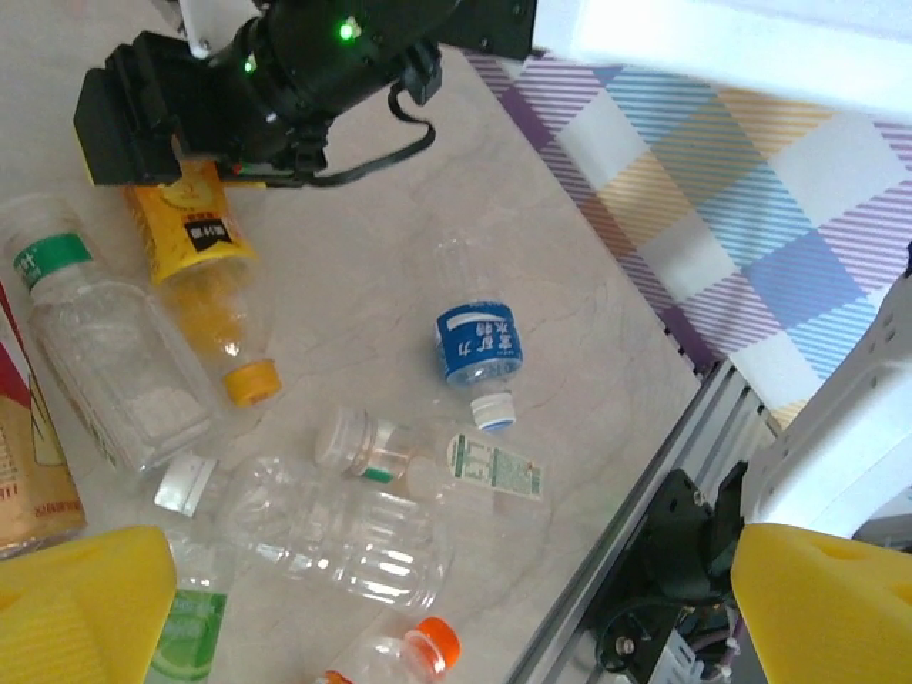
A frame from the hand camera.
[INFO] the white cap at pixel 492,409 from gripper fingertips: 12.5in
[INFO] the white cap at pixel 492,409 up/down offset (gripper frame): 5.9in down
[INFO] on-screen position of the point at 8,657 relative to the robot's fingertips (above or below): below
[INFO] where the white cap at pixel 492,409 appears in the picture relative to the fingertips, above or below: above
